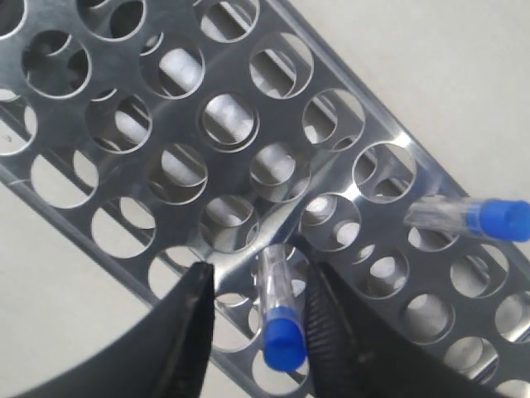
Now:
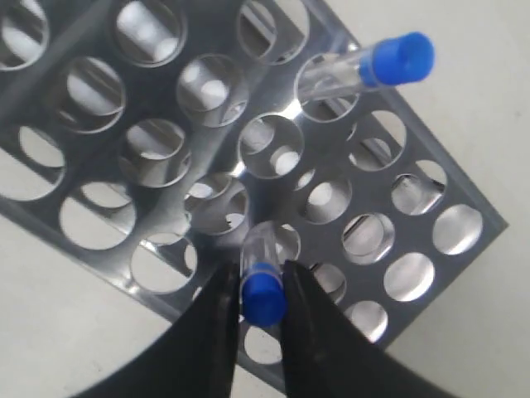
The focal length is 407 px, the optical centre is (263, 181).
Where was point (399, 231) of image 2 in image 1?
[498, 353]
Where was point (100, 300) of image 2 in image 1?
hidden
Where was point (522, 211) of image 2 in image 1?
out of view
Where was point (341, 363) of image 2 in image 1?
on the gripper
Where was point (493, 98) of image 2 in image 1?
out of view
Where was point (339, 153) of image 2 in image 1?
[440, 276]
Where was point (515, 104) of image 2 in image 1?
out of view
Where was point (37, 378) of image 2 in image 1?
out of view
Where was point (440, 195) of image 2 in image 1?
out of view
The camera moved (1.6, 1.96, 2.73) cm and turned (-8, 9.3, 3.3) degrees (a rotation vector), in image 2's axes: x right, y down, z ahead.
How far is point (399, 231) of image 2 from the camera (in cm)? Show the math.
Same point in image 1: (498, 353)
Lens distortion: small
Without the rotation = (498, 353) rotated by (8, -9.3, -3.3) degrees = (416, 269)
Shift in y = 269 - 231 = 38 px
Pixels from centre = 269 - 181 = 88 px
Depth = (focal length * move down - pixels from centre * move ahead) / shift = (407 * 1.96 - 88 * 2.73) / 38 = (797.72 - 240.24) / 38 = 557.48 / 38 = 14.7 cm
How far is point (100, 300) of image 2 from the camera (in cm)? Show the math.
Same point in image 1: hidden, so can't triangulate
Depth by eye: about 22.9 cm
